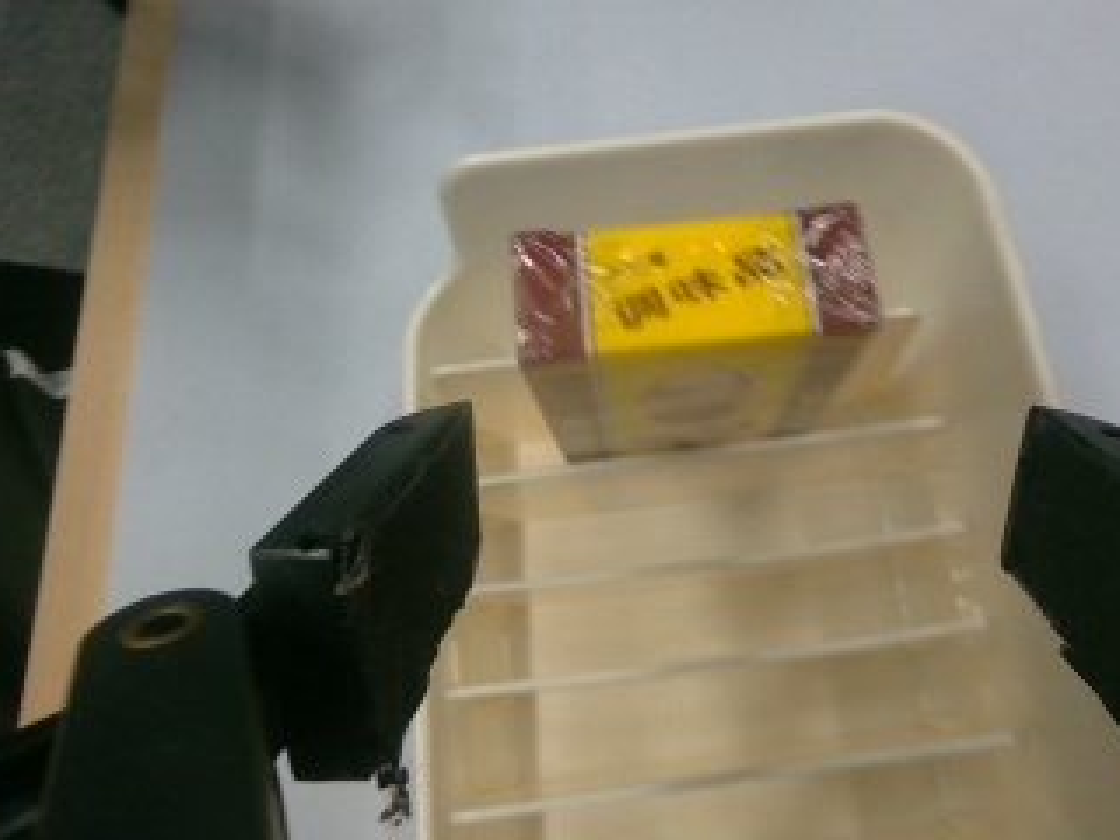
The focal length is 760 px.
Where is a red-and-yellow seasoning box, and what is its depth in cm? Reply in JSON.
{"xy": [698, 323], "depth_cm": 12.0}
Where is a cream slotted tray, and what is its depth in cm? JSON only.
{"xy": [747, 659], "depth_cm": 22.1}
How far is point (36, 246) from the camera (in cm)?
94.0
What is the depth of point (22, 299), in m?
0.420
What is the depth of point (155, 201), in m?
0.274
